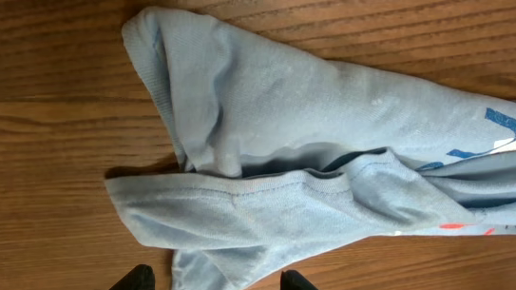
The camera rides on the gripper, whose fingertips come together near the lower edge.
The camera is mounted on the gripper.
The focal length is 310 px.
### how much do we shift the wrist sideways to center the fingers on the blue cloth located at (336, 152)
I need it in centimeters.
6.3 cm to the right.

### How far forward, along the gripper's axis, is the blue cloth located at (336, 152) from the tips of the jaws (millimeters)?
80 mm.

